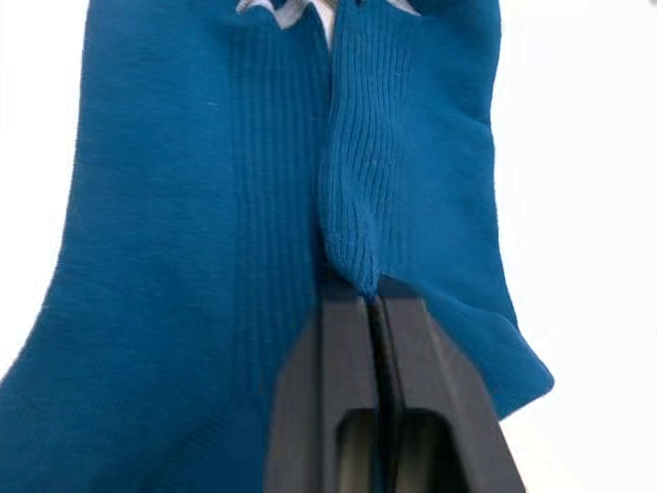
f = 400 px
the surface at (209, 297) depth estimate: 0.093 m
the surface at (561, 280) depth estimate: 0.159 m
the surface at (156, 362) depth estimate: 0.085 m
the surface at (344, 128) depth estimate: 0.115 m
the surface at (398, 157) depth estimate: 0.121 m
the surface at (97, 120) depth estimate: 0.103 m
